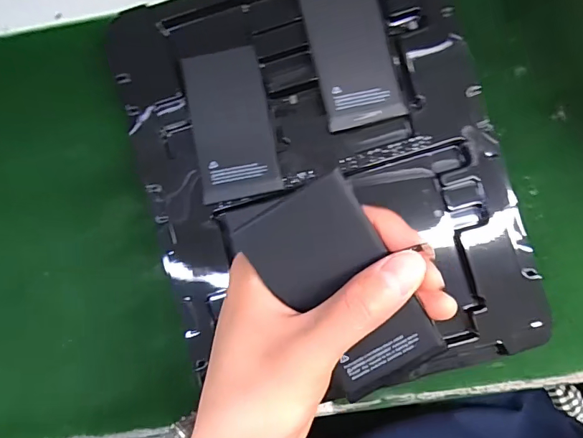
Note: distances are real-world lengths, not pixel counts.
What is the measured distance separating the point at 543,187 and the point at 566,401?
10.48 inches

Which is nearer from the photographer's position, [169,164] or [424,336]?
[424,336]

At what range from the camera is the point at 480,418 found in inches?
12.10

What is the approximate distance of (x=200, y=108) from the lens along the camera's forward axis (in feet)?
0.923

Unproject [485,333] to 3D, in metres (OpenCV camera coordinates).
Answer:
(0.117, 0.069, 0.268)

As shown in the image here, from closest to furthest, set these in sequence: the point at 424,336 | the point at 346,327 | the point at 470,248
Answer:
1. the point at 346,327
2. the point at 424,336
3. the point at 470,248

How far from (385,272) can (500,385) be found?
18.6cm

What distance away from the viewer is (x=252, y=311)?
0.180 metres

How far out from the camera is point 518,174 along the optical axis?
0.298 metres

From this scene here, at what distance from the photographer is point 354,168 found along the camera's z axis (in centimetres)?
27.7

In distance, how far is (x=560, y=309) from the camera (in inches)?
11.47

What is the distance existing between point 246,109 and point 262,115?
1.1cm

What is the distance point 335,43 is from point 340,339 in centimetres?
19.1

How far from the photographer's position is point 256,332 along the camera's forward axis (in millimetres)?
176

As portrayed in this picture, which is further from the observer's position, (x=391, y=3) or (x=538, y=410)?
(x=538, y=410)

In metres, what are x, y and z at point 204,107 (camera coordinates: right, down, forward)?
(-0.056, -0.072, 0.282)

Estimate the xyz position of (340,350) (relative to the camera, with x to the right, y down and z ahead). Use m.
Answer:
(0.018, 0.049, 0.165)

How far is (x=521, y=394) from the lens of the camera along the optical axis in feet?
1.076

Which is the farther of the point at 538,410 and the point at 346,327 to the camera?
the point at 538,410

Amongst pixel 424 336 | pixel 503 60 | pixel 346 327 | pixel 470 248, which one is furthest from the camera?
pixel 503 60

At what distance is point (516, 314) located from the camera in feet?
0.870

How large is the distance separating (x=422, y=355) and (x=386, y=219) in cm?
6.5

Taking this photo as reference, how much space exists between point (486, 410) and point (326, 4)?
296 millimetres
